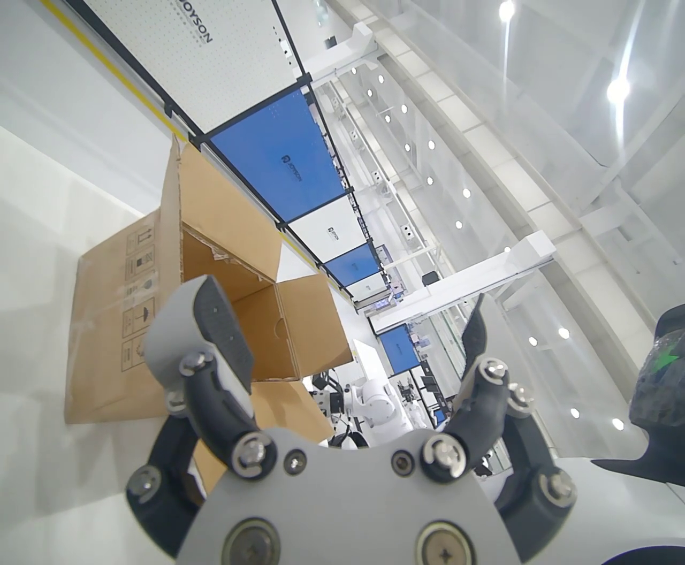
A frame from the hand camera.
In this picture, how far from the camera is the point at (x=436, y=90)? Round it. 19ft.
What's the camera's distance to the point at (x=132, y=532)? Round it. 1ft.
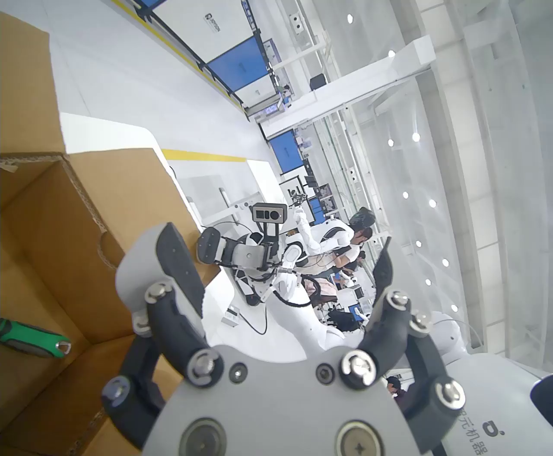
In this picture, how far from the camera is the point at (x=458, y=111)? Round it. 13ft.
What's the camera's distance to the point at (x=195, y=74)? Round it. 10ft.
